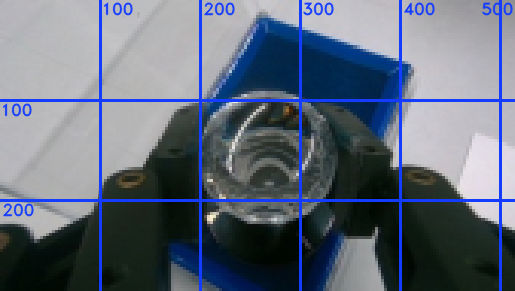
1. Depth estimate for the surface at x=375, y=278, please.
about 13.3 cm
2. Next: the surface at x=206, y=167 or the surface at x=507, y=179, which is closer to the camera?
the surface at x=206, y=167
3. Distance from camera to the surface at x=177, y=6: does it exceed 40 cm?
no
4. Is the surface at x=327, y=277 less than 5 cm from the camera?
no
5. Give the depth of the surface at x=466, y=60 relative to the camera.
about 17.5 cm
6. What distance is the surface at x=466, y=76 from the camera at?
about 17.1 cm
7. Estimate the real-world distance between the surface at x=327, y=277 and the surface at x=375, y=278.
about 2.6 cm
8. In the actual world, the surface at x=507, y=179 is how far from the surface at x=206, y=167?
about 14.3 cm
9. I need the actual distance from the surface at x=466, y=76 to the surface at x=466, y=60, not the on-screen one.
about 1.1 cm
